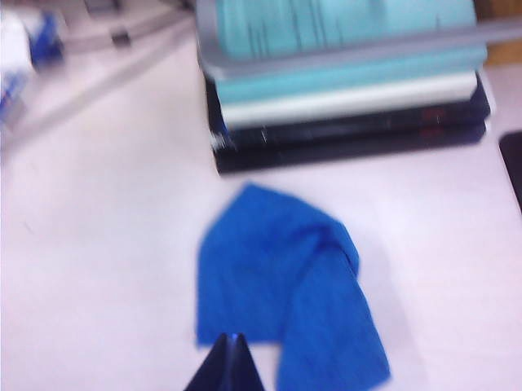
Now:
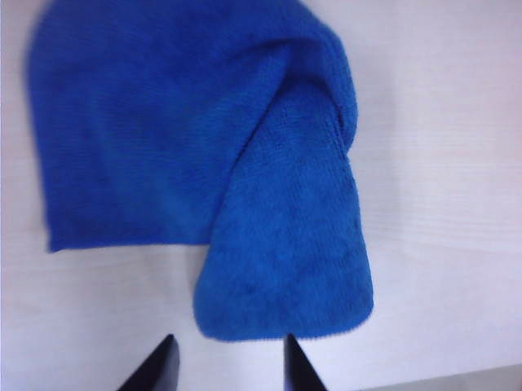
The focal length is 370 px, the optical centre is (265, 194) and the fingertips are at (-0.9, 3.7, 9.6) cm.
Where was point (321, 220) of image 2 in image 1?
[345, 312]
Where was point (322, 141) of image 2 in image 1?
[340, 271]
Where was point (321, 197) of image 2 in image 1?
[344, 299]
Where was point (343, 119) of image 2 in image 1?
[350, 260]
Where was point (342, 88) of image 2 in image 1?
[347, 245]
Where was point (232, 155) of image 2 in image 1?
[295, 282]
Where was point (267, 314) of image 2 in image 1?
[320, 378]
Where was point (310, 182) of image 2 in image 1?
[337, 292]
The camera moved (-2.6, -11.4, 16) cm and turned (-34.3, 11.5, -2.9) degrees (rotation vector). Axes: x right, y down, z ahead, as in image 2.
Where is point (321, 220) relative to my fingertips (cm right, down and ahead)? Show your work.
Same point in image 1: (345, 312)
Lens distortion: small
Corrected for the turn = (345, 312) rotated by (34.3, -11.5, 2.9) degrees = (267, 85)
Disparity in y = 85 - 220 = -135 px
Pixels from centre = 85 - 194 = -109 px
Depth = (focal length × move down - pixels from centre × move ahead) / disparity = (370 × (-11.4) - (-109) × 16) / (-135) = (-4218 - (-1744)) / (-135) = -2474 / (-135) = 18.3 cm
Right of the camera = (x - centre x) × depth / focal length = (321 - 265) × 18.3 / 370 = 2.8 cm
Down from the camera = (y - centre y) × depth / focal length = (220 - 194) × 18.3 / 370 = 1.3 cm
From the fingertips = (right, down, depth) - fingertips = (2.8, 1.3, 18.3) - (-0.9, 3.7, 9.6) = (3.7, -2.4, 8.7) cm
Would the fingertips close on that exact spot? no
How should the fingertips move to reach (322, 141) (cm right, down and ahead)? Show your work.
Same point in image 1: (340, 271)
Lens distortion: small
Corrected for the turn = (340, 271) rotated by (34.3, -11.5, 2.9) degrees = (266, 42)
Disparity in y = 42 - 141 = -99 px
Pixels from centre = 42 - 194 = -152 px
Depth = (focal length × move down - pixels from centre × move ahead) / disparity = (370 × (-11.4) - (-152) × 16) / (-99) = (-4218 - (-2432)) / (-99) = -1786 / (-99) = 18.0 cm
Right of the camera = (x - centre x) × depth / focal length = (322 - 265) × 18.0 / 370 = 2.8 cm
Down from the camera = (y - centre y) × depth / focal length = (141 - 194) × 18.0 / 370 = -2.6 cm
From the fingertips = (right, down, depth) - fingertips = (2.8, -2.6, 18.0) - (-0.9, 3.7, 9.6) = (3.7, -6.3, 8.4) cm
Would the fingertips close on that exact spot? no
